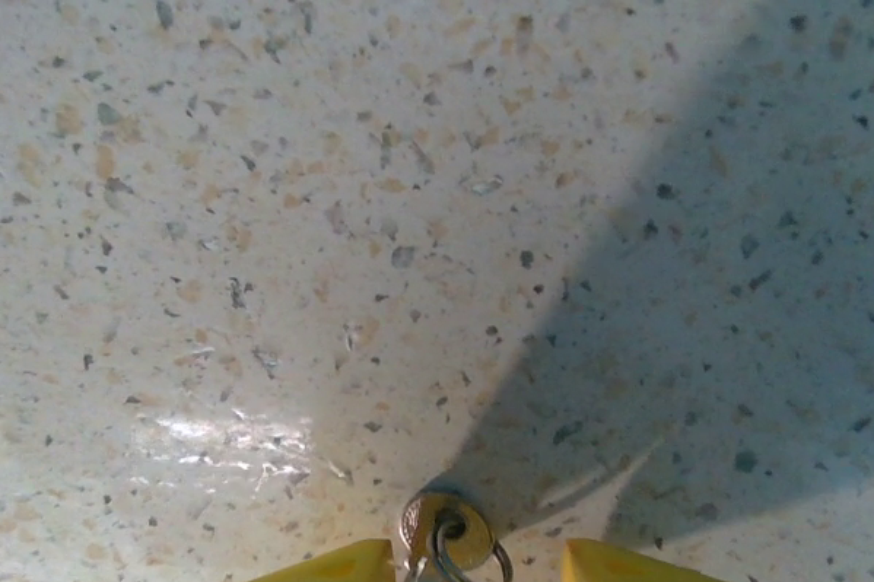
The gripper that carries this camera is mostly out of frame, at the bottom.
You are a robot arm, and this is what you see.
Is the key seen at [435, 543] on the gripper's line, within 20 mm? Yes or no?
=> Yes
